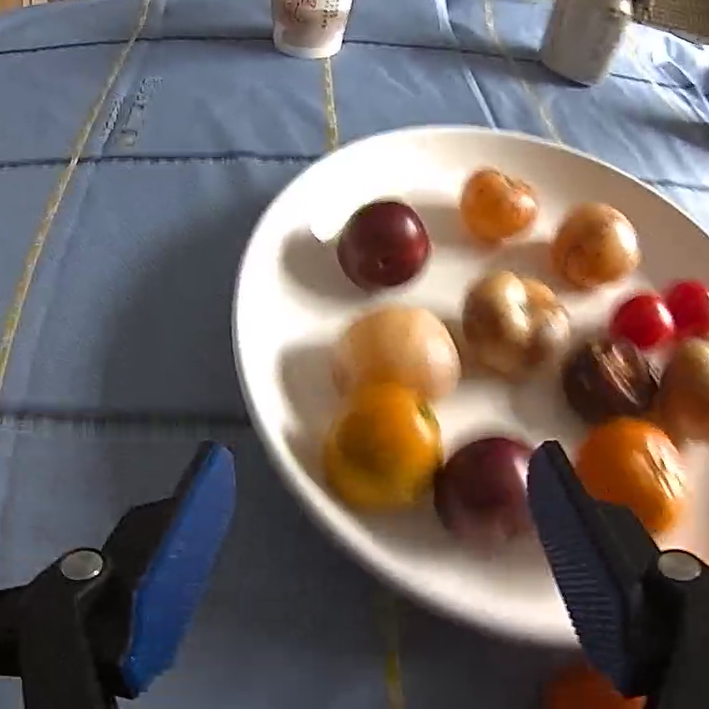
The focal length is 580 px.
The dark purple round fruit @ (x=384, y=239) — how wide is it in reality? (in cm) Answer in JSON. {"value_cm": 3.7}
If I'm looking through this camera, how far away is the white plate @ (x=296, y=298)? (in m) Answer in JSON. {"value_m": 0.234}
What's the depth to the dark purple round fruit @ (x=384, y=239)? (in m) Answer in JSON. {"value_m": 0.230}
